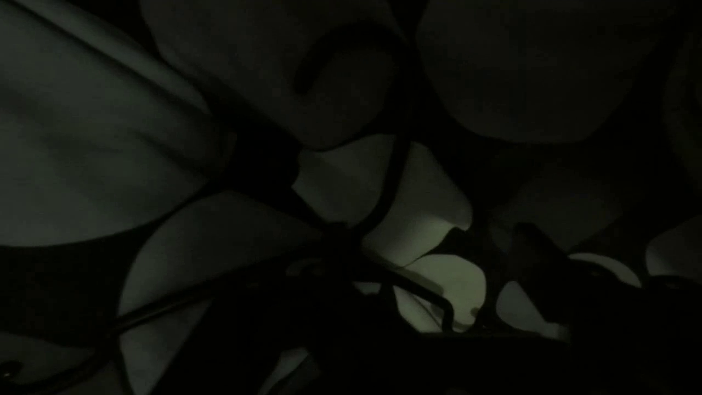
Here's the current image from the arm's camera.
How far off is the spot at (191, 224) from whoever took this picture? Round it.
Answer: 6 in
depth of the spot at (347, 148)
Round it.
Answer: 7 in
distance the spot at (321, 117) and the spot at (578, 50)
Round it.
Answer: 4 in
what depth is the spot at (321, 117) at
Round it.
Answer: 6 in
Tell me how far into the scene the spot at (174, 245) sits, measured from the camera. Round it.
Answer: 6 in
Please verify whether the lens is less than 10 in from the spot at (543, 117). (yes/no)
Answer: yes
